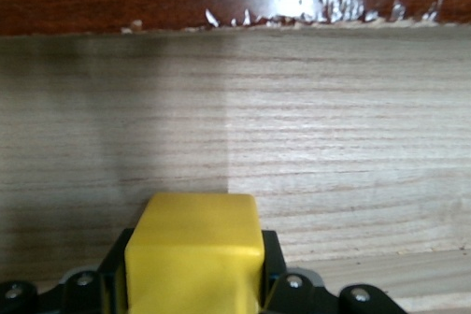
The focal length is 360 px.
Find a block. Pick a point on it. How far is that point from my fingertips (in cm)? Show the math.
Where the fingertips would meet: at (201, 250), depth ≈ 16.4 cm
Block: at (195, 266), depth ≈ 12.6 cm
Ahead = object depth − fingertip depth = 12.6 − 16.4 = -3.8 cm
Right of the fingertips ≈ 0.0 cm
Down from the fingertips ≈ -0.8 cm
Distance = √(ahead² + right² + down²) = √((-3.8)² + 0.0² + (-0.8)²) = 3.9 cm
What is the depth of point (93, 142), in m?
0.191
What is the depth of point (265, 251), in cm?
13.4
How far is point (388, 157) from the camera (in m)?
0.210
